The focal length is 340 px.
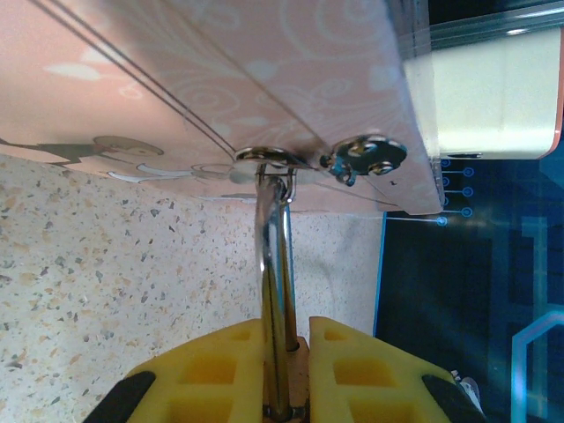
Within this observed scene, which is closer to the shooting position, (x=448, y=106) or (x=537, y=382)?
(x=448, y=106)

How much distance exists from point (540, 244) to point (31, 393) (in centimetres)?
65.8

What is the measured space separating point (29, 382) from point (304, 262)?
0.206 meters

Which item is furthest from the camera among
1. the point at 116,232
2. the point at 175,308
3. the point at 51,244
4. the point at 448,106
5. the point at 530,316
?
the point at 530,316

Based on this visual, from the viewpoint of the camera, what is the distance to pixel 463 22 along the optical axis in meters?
0.624

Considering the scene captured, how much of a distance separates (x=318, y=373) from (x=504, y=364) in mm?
610

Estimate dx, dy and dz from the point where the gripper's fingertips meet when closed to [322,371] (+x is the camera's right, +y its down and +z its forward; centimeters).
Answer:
(0.6, -0.4, -2.9)

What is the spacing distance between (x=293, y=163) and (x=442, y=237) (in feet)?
2.010

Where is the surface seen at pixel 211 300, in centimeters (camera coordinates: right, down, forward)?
(-3.6, 4.6, 17.6)

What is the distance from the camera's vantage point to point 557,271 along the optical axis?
525 mm

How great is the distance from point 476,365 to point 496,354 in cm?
3.5

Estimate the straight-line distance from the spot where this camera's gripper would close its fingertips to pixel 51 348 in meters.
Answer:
0.074

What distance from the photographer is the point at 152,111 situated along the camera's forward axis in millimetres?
54

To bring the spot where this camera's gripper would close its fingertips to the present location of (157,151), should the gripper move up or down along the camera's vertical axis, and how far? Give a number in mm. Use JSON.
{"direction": "up", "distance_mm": 47}

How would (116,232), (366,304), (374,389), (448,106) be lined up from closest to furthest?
(374,389) < (116,232) < (448,106) < (366,304)

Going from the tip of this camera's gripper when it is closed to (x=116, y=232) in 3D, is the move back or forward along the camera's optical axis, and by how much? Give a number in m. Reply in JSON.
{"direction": "forward", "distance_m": 0.031}

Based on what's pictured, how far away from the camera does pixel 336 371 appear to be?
6.5 cm

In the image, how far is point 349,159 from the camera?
0.063m

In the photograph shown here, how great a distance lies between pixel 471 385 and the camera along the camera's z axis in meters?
0.538

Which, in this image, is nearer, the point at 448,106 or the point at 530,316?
the point at 448,106

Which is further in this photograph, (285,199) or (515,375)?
(515,375)

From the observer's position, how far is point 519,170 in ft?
1.899

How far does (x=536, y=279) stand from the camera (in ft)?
1.753

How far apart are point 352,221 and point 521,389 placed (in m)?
0.392

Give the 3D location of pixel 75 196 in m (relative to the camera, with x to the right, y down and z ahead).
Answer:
(-0.067, -0.005, 0.110)

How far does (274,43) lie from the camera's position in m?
0.036

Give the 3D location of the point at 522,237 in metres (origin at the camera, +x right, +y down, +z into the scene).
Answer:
(0.393, 0.043, 0.555)
